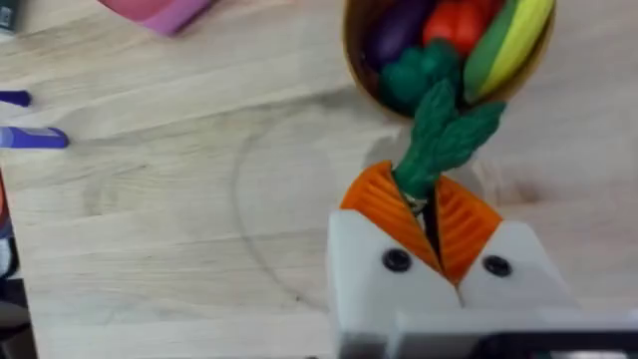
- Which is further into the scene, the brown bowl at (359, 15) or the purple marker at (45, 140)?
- The purple marker.
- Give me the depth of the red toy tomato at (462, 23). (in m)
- 0.263m.
